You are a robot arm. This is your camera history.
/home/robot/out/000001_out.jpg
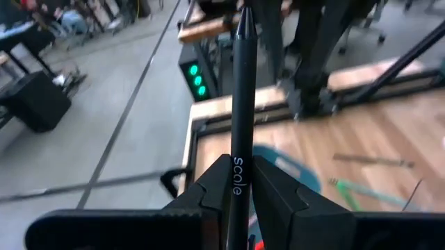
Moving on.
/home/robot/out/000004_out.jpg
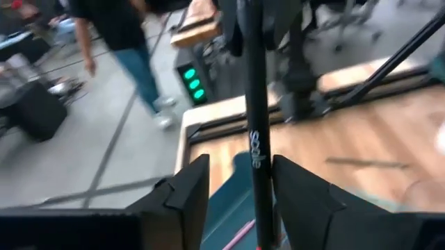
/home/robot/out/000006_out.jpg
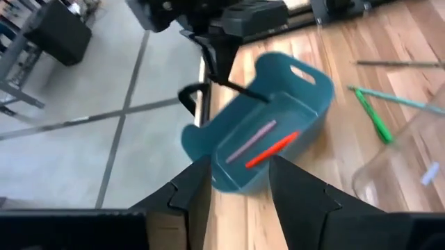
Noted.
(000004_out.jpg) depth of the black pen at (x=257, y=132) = 10 centimeters
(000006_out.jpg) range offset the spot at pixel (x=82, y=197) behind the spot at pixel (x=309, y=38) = 133 centimeters
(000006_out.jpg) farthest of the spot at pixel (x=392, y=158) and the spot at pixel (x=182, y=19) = the spot at pixel (x=392, y=158)
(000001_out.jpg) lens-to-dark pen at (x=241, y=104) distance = 9 centimeters
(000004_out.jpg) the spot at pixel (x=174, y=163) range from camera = 199 centimeters
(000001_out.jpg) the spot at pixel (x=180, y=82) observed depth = 299 centimeters
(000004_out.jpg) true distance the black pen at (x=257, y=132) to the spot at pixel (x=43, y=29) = 528 centimeters
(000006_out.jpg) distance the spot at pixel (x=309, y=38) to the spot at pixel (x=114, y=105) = 225 centimeters
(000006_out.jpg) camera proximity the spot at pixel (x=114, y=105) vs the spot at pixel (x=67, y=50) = the spot at pixel (x=114, y=105)
